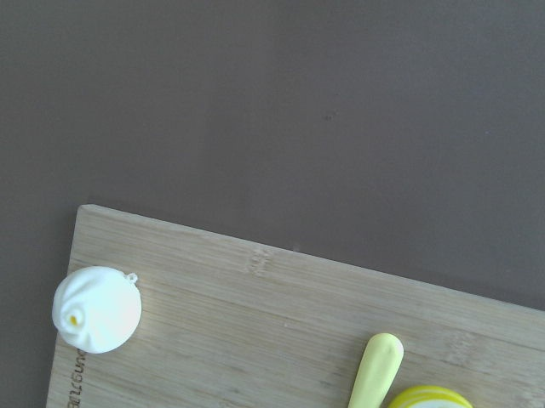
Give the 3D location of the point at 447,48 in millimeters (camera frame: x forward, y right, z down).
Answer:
(252, 111, -99)

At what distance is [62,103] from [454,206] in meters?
0.301

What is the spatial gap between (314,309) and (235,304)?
5.4cm

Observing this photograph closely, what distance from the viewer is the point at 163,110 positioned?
0.294 metres

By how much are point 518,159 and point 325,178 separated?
0.393 ft

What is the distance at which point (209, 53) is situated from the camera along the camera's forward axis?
285 mm

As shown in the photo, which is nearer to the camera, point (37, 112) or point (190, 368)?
point (190, 368)

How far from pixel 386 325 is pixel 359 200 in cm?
8.3

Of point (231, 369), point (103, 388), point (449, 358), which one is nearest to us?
point (449, 358)

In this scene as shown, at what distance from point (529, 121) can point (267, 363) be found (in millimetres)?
228

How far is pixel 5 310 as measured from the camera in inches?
12.98

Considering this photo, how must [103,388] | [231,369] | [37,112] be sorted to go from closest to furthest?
[231,369], [103,388], [37,112]

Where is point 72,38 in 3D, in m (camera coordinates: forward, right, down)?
(0.308, -0.158, -0.129)

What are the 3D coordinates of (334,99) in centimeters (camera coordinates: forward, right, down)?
(26.8, 4.1, -7.0)

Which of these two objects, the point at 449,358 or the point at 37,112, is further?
the point at 37,112

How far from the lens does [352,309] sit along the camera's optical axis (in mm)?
253

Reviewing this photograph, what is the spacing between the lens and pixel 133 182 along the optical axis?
301 mm

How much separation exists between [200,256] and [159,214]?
51mm

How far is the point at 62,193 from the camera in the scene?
315 mm

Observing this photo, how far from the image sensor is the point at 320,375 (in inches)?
10.16

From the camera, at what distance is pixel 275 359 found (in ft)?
0.868

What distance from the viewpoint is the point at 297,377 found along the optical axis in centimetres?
26.1

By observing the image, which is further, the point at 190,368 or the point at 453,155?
the point at 190,368
